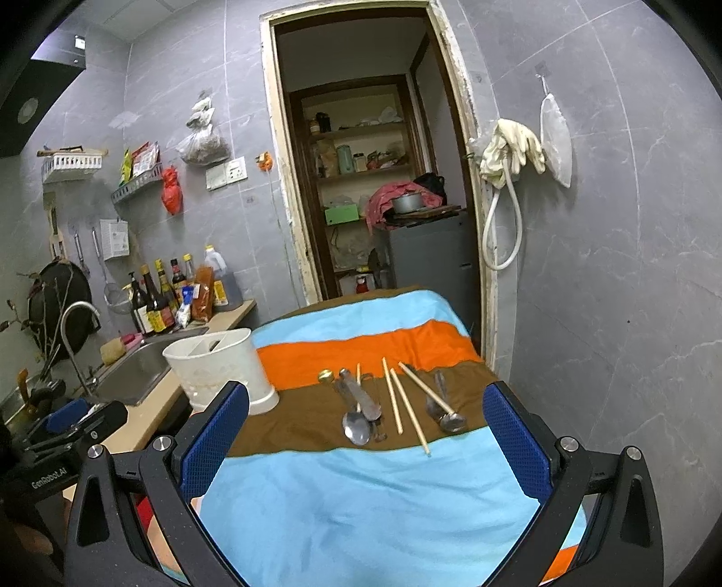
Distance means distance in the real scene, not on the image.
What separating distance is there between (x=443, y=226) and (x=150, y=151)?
1.43 meters

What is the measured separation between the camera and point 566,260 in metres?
0.67

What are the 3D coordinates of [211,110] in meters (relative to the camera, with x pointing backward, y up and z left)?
(-0.712, 0.703, 0.548)

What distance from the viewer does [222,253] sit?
97.0 centimetres

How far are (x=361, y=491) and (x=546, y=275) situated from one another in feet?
2.93

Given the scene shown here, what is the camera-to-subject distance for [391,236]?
4.362 ft

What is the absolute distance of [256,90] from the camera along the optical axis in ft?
2.48

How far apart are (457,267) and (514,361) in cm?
57.7

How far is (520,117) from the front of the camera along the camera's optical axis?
674 mm

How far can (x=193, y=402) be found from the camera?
1.367ft

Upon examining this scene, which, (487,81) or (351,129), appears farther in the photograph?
(351,129)

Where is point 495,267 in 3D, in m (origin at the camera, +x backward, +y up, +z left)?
(-0.918, 0.134, -0.480)

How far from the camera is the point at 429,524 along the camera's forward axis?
7.68 inches

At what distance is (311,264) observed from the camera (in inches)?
40.70

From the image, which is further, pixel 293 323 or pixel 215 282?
pixel 215 282

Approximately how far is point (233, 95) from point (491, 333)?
1461mm

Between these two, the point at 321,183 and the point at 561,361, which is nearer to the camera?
the point at 561,361
